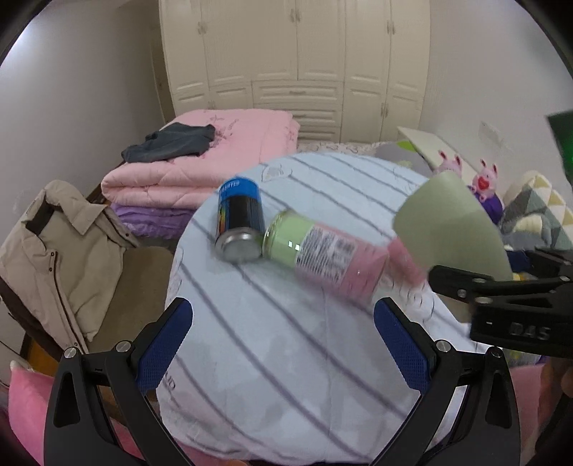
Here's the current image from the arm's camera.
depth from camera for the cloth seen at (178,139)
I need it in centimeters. 86.6 cm
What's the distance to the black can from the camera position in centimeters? 24.6 cm
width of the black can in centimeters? 5.6 cm
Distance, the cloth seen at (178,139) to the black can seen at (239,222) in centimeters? 86.5 cm
